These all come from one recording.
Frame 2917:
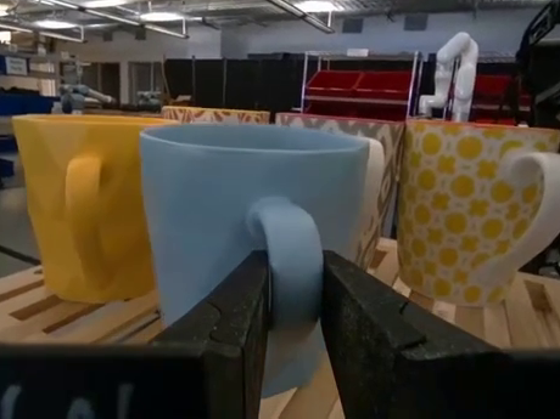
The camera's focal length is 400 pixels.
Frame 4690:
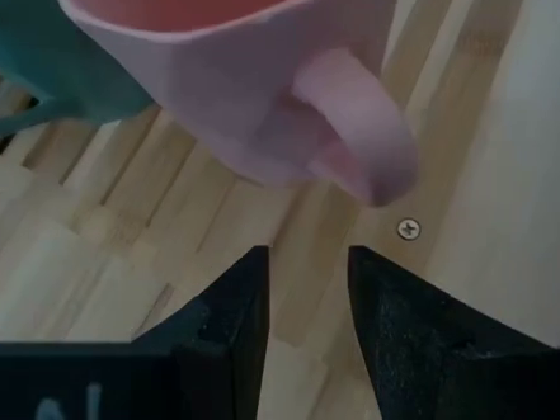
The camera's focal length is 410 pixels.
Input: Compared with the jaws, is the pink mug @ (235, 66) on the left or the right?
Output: Left!
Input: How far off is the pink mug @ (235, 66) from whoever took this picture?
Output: Maybe 8.1 centimeters.
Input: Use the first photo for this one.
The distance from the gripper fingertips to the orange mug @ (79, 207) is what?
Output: Distance is 10.6 centimeters.
